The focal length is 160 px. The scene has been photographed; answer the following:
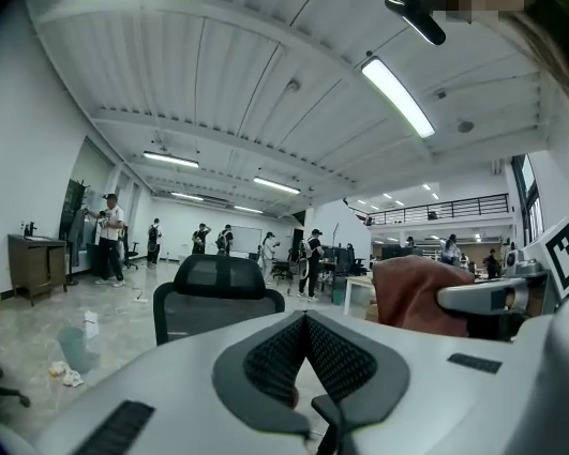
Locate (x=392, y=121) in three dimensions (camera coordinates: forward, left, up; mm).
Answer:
(1722, -1459, 1505)

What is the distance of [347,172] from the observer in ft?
11.251

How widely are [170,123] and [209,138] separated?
72.8 cm

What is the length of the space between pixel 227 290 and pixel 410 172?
3467 millimetres

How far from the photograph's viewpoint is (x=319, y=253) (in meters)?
3.791

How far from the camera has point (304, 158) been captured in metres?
3.182

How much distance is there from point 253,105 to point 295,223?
392.6 centimetres

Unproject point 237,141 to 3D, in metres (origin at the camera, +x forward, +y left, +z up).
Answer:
(2.668, 0.856, 1.512)

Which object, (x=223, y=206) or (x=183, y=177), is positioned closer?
(x=183, y=177)

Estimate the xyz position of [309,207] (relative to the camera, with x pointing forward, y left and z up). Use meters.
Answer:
(5.019, -0.767, 0.646)

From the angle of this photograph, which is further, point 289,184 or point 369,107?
point 289,184

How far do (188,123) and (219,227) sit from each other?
347.9cm

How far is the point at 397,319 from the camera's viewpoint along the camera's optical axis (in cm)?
16.5

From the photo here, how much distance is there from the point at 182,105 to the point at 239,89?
0.991 meters

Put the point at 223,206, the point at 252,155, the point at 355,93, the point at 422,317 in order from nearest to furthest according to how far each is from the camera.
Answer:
the point at 422,317 < the point at 355,93 < the point at 252,155 < the point at 223,206

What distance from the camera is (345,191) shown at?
3.964 meters

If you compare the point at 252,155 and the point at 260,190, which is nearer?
the point at 252,155

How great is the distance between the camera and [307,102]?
1788 millimetres

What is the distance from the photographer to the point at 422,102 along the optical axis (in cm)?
123.8

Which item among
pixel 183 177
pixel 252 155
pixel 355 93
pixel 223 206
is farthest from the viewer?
pixel 223 206

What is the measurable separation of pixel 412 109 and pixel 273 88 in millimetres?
1583

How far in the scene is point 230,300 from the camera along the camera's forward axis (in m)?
0.621

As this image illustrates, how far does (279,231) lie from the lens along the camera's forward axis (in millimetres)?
5403
